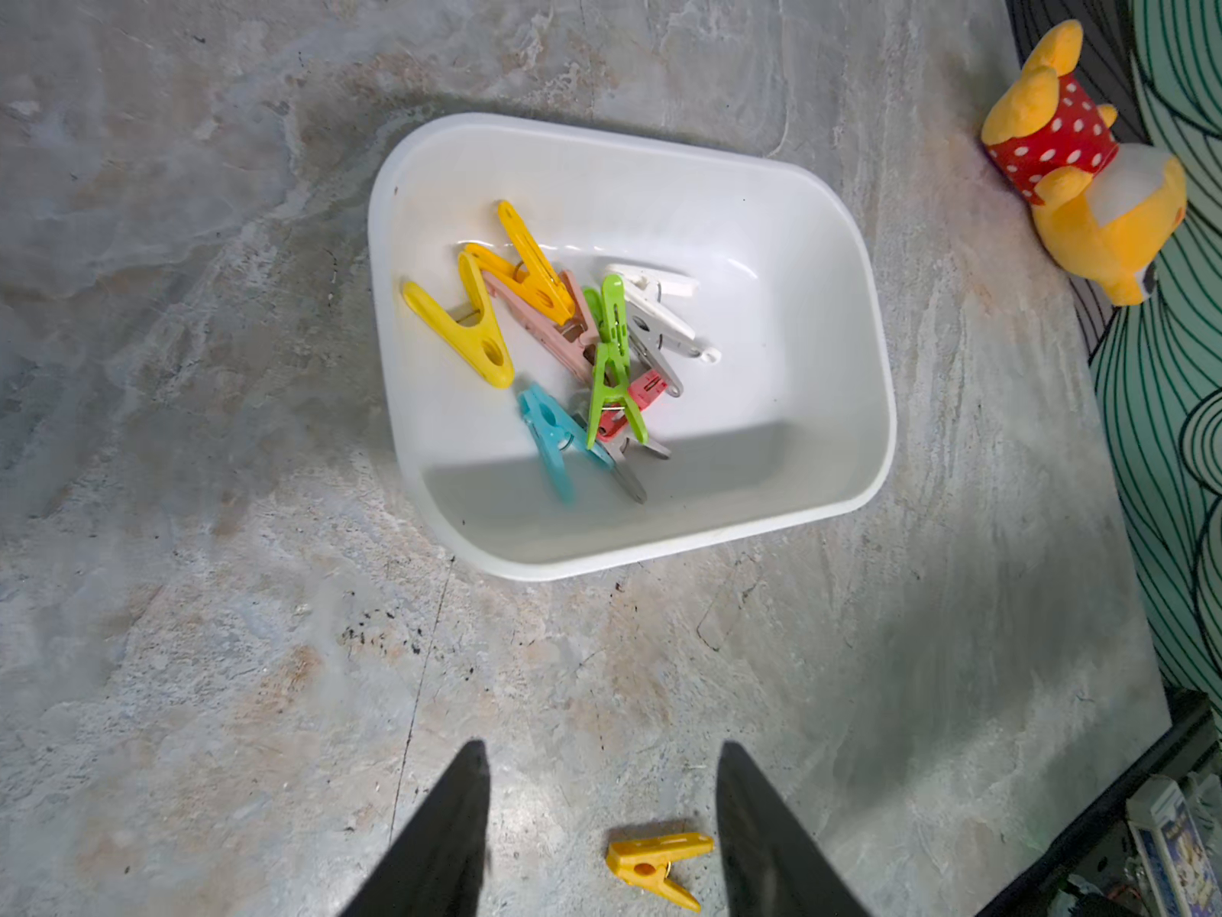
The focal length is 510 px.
Do you know how wide the box is?
A. 27 centimetres B. 10 centimetres C. 17 centimetres
Answer: C.
Can you tell me whether the box or the worktop is closer to the camera?
A. the box B. the worktop
Answer: B.
